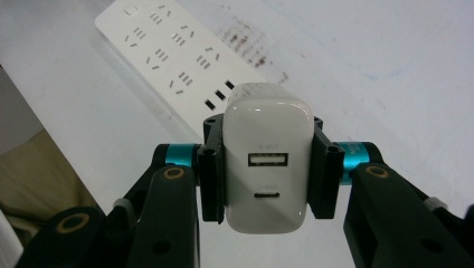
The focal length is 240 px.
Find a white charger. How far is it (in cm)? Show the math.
Position in the image: (268, 120)
Opposite edges: (226, 158), (310, 158)
Size in the image = 310 - 226 = 84 px
Actual size ~ 3.1 cm
Distance = focal length * actual size / size in the image = 240 * 3.1 / 84 = 8.9 cm
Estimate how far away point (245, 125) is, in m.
0.09
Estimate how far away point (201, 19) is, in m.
0.30
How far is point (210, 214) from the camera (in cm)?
8.6
